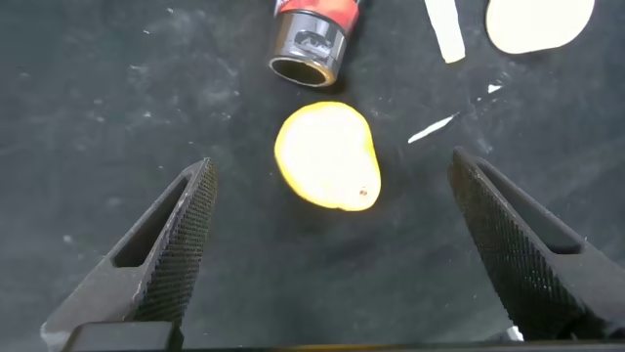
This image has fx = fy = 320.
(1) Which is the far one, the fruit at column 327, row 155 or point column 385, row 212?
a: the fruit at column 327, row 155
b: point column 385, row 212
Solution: b
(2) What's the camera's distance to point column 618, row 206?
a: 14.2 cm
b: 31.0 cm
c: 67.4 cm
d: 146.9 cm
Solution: b
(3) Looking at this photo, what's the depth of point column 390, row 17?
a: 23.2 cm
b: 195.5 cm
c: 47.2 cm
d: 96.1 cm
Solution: a
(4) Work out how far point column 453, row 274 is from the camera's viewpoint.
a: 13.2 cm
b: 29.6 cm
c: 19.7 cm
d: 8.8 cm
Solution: b
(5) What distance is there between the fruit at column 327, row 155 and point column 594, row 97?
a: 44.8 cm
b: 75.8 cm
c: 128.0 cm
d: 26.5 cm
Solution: d
